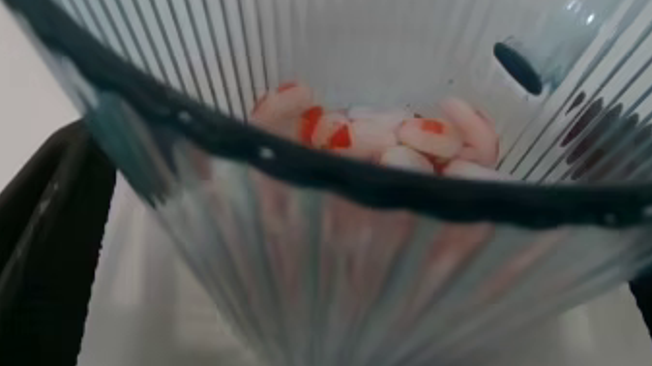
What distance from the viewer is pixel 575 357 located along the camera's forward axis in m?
0.139

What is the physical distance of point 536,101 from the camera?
0.135m

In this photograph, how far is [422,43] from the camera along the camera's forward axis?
14.7 centimetres

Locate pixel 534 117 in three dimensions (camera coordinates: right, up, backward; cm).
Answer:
(4.4, 1.4, -13.5)

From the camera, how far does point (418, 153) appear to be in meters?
0.142

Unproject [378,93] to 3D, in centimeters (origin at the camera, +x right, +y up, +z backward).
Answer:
(1.2, 2.2, -15.1)

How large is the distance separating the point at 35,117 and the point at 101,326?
0.197ft

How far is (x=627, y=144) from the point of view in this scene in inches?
4.37

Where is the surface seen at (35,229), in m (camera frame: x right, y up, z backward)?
(-0.041, -0.006, -0.086)

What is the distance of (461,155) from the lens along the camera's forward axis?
144 mm

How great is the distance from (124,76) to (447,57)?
0.374 ft

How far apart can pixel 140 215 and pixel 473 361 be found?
0.271 feet

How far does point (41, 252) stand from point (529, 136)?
0.325ft

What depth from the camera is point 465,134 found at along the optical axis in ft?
0.473

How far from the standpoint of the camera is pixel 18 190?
91mm

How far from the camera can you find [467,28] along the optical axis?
0.471 feet
